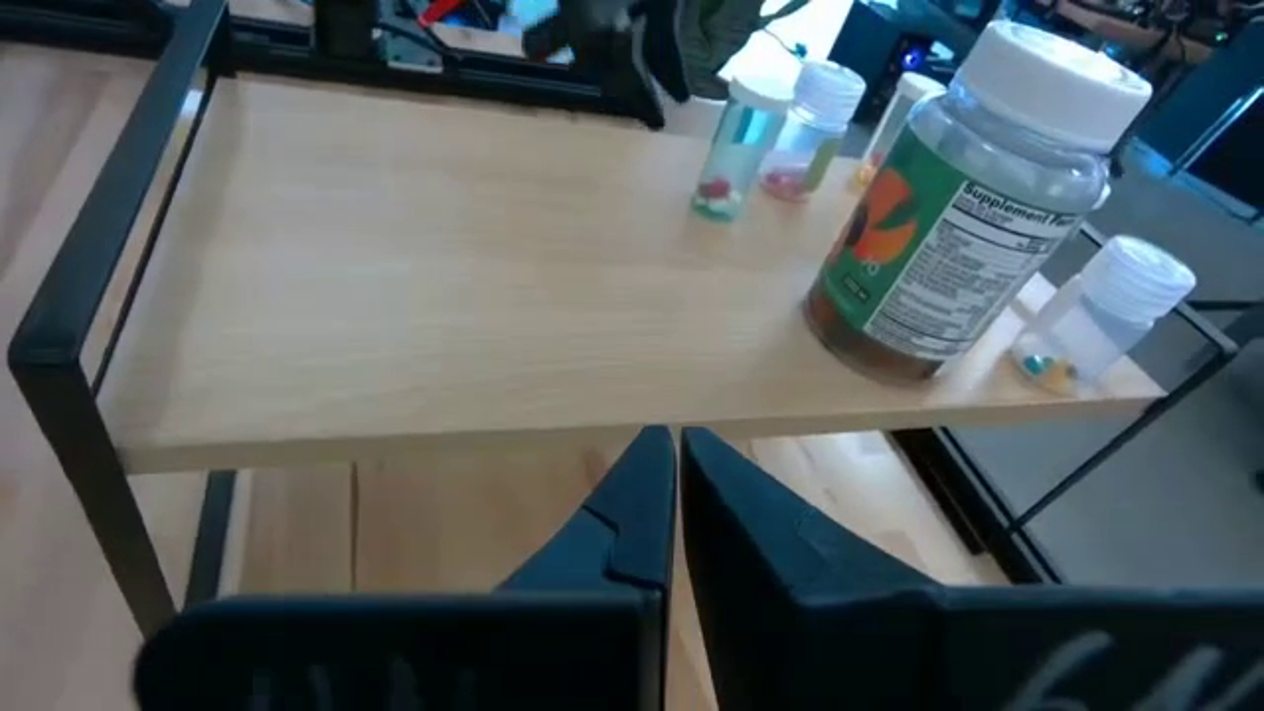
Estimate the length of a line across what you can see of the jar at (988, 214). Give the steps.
True span ≈ 6.1 cm
Opposite edges: (887, 156), (1052, 251)
Span in the image = √((1052 - 887)² + (251 - 156)²) = 190 px
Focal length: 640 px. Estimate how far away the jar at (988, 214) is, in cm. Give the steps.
Distance = focal length · true span / span in the image = 640 · 6.1 / 190 = 20.5 cm
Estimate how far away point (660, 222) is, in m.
0.29
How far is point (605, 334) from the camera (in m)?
0.22
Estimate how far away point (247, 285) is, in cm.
19.9
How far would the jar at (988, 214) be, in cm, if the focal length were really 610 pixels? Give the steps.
Distance = focal length · true span / span in the image = 610 · 6.1 / 190 = 19.6 cm
